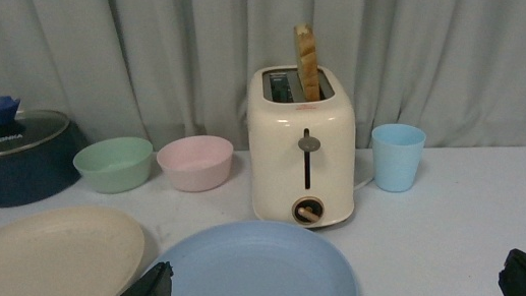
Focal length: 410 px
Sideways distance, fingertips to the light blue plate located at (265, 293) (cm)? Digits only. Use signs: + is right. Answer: -3.3
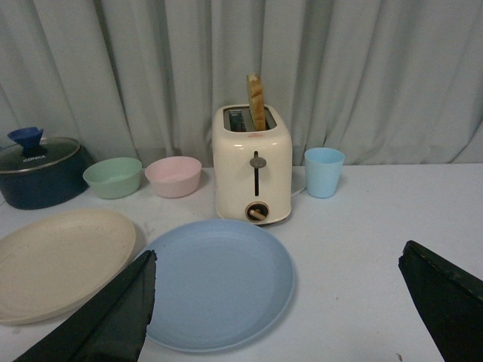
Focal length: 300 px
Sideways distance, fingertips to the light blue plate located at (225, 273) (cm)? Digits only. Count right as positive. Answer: -3.3
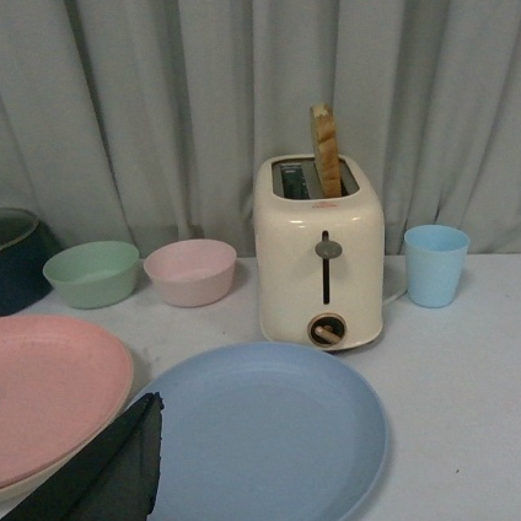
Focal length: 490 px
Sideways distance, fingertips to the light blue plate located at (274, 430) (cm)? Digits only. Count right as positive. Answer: -3.3
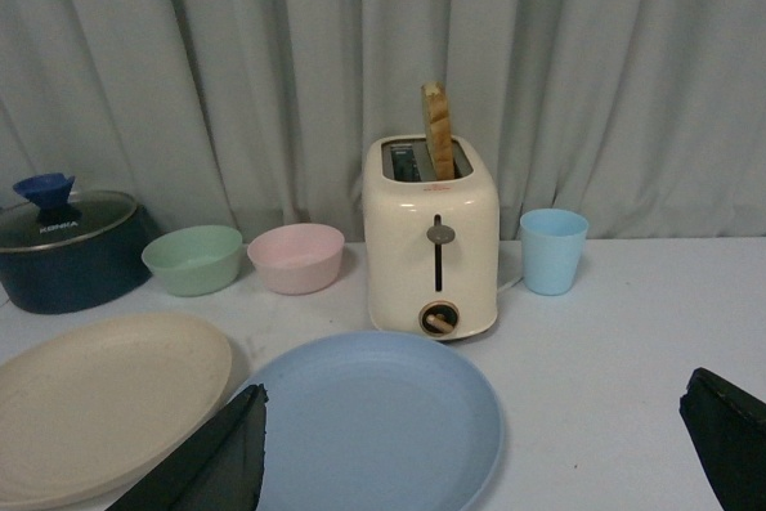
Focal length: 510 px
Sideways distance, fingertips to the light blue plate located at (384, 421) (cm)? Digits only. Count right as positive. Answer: -3.3
